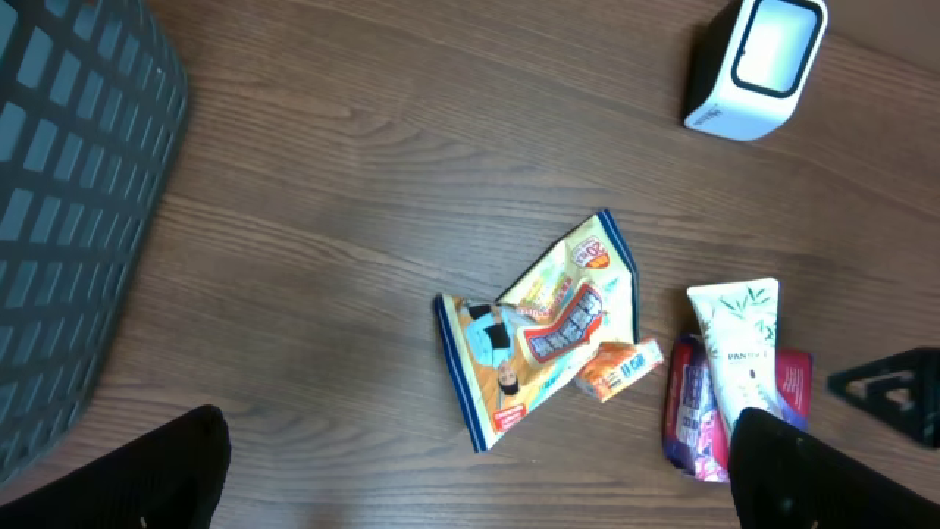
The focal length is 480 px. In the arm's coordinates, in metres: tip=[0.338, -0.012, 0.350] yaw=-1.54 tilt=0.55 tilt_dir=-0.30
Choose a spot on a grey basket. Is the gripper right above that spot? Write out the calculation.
Grey basket: pixel (93, 75)
Spot straight below the gripper: (395, 322)
Error right in the picture ≈ -0.182 m
Error up in the picture ≈ 0.151 m
Picture right, in the arm's axes = (cos(yaw), sin(yaw)) = (cos(-1.54), sin(-1.54)) = (0.031, -1.000)
Picture up, in the arm's axes = (-sin(yaw), cos(yaw)) = (1.000, 0.031)
Move = error right × picture right + error up × picture up = -0.182 × (0.031, -1.000) + 0.151 × (1.000, 0.031) = (0.145, 0.187) m
New position = tip + move = (0.338, -0.012) + (0.145, 0.187) = (0.483, 0.175) m
Distance to move = √(0.145² + 0.187²) = 0.237 m
Lined up (within 0.02 m)? 0.237 ≥ 0.02, so no
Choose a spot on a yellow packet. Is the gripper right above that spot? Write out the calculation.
Yellow packet: pixel (520, 340)
Spot straight below the gripper: (395, 322)
Error right in the picture ≈ 0.107 m
Error up in the picture ≈ -0.013 m
Picture right, in the arm's axes = (cos(yaw), sin(yaw)) = (cos(-1.54), sin(-1.54)) = (0.031, -1.000)
Picture up, in the arm's axes = (-sin(yaw), cos(yaw)) = (1.000, 0.031)
Move = error right × picture right + error up × picture up = 0.107 × (0.031, -1.000) + (-0.013) × (1.000, 0.031) = (-0.010, -0.107) m
New position = tip + move = (0.338, -0.012) + (-0.010, -0.107) = (0.328, -0.119) m
Distance to move = √((-0.010)² + (-0.107)²) = 0.107 m
Lined up (within 0.02 m)? 0.107 ≥ 0.02, so no
